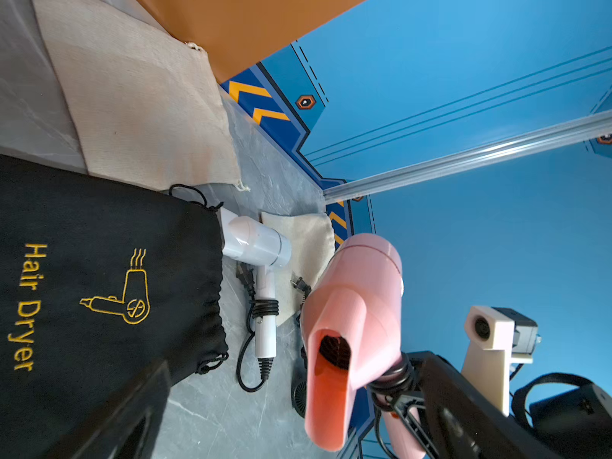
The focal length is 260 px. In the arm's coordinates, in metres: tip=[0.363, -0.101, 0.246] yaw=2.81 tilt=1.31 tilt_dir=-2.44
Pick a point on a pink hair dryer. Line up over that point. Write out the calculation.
Pink hair dryer: pixel (351, 310)
Going straight down, the gripper lands at: (23, 373)
Error right in the picture ~ 0.047 m
Error up in the picture ~ 0.028 m
Picture right, in the arm's axes = (cos(yaw), sin(yaw)) = (cos(2.81), sin(2.81)) = (-0.946, 0.326)
Picture up, in the arm's axes = (-sin(yaw), cos(yaw)) = (-0.326, -0.946)
Move = error right * picture right + error up * picture up = 0.047 * (-0.946, 0.326) + 0.028 * (-0.326, -0.946) = (-0.054, -0.011) m
New position = tip + move = (0.363, -0.101) + (-0.054, -0.011) = (0.309, -0.112) m
Length of the move = sqrt((-0.054)**2 + (-0.011)**2) = 0.055 m
Lined up already (within 0.02 m)? 0.055 >= 0.02, so no
